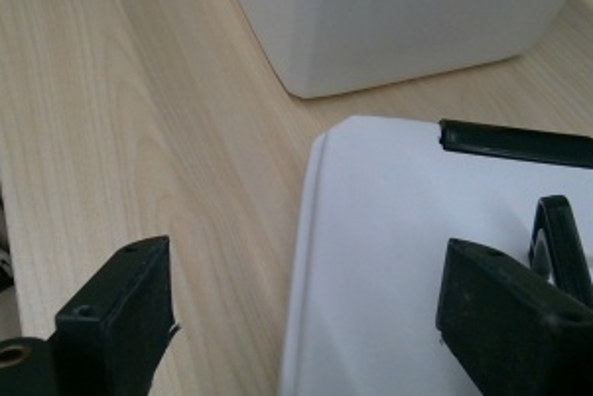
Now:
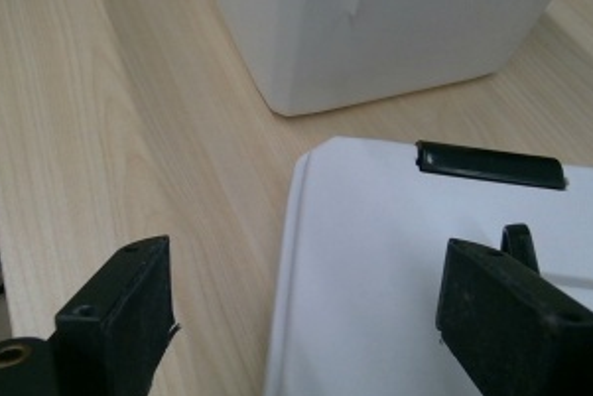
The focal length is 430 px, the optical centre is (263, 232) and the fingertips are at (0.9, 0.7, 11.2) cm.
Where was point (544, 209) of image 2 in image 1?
[579, 189]
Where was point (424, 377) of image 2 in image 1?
[433, 375]
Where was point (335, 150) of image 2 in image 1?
[354, 129]
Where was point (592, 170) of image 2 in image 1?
out of view
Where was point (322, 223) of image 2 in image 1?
[340, 203]
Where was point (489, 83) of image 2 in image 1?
[514, 65]
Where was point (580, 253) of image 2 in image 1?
out of view
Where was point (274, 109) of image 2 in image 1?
[291, 91]
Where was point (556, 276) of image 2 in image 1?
out of view
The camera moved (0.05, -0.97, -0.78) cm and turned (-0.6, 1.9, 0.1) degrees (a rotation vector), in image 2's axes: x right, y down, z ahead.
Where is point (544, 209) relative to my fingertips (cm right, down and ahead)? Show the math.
Same point in image 1: (579, 189)
Lens distortion: small
With the camera's turn undone = (579, 189) rotated by (0.6, -1.9, -0.1) degrees = (558, 185)
Shift in y = 185 - 209 = -24 px
Pixels from centre = 185 - 232 = -47 px
Depth = (focal length · move down - pixels from centre · move ahead) / shift = (430 · (-0.97) - (-47) · (-0.78)) / (-24) = (-417.1 - 36.66) / (-24) = -453.76 / (-24) = 18.9 cm
Right of the camera = (x - centre x) · depth / focal length = (544 - 263) · 18.9 / 430 = 12.4 cm
Down from the camera = (y - centre y) · depth / focal length = (209 - 232) · 18.9 / 430 = -1.0 cm
From the fingertips = (right, down, depth) - fingertips = (12.4, -1.0, 18.9) - (0.9, 0.7, 11.2) = (11.5, -1.7, 7.7) cm
Would the fingertips close on that exact spot? no
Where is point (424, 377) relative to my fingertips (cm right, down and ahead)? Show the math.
Same point in image 1: (433, 375)
Lens distortion: small
With the camera's turn undone = (433, 375) rotated by (0.6, -1.9, -0.1) degrees = (416, 368)
Shift in y = 368 - 377 = -9 px, too small to triangulate
Depth ≈ 15.1 cm
Right of the camera = (x - centre x) · depth / focal length = (424 - 263) · 15.1 / 430 = 5.7 cm
Down from the camera = (y - centre y) · depth / focal length = (377 - 232) · 15.1 / 430 = 5.1 cm
From the fingertips = (right, down, depth) - fingertips = (5.7, 5.1, 15.1) - (0.9, 0.7, 11.2) = (4.8, 4.4, 3.9) cm
Would the fingertips close on that exact spot? no
